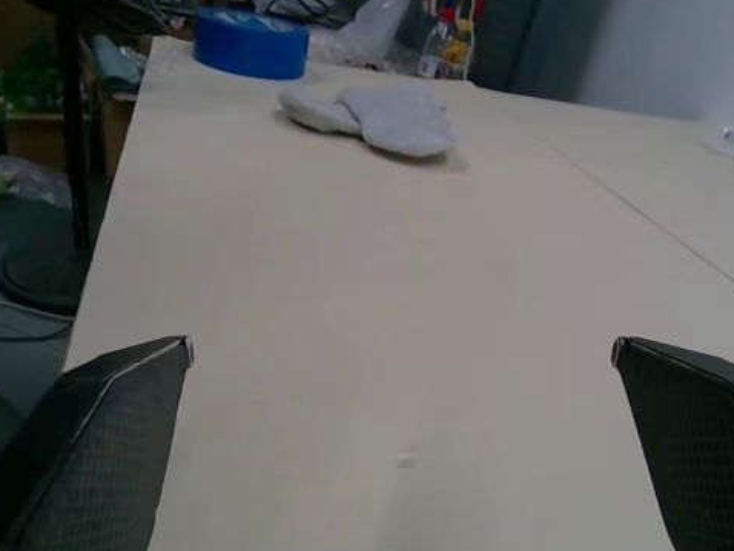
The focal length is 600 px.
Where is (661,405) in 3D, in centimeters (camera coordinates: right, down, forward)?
(4.4, 1.9, 8.9)

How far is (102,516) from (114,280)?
0.214m

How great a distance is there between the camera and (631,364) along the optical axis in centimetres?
9.9

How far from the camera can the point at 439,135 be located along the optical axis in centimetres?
49.8

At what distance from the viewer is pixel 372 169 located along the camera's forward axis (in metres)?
0.451

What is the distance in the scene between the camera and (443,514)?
181 millimetres

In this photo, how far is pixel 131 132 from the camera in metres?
0.417

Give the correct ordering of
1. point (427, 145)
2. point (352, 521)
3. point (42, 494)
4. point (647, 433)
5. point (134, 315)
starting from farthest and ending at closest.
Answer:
point (427, 145)
point (134, 315)
point (352, 521)
point (647, 433)
point (42, 494)

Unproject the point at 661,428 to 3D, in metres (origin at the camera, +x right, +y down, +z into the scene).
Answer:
(0.044, 0.023, 0.089)

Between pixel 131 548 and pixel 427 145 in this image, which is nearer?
pixel 131 548

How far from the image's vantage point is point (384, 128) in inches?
19.41

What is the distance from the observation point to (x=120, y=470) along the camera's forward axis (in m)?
0.074

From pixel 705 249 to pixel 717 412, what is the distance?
0.407m

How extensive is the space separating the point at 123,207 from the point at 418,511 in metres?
0.234

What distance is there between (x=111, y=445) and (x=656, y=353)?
3.05 inches

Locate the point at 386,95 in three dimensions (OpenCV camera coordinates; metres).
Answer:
(0.017, -0.160, 0.545)

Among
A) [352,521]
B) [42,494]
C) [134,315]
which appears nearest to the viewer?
[42,494]

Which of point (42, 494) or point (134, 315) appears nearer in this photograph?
point (42, 494)

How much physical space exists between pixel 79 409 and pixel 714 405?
3.02 inches

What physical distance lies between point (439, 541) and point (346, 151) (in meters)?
0.351

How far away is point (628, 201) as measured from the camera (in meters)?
0.493

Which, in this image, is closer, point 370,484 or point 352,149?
point 370,484

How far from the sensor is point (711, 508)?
7.4cm
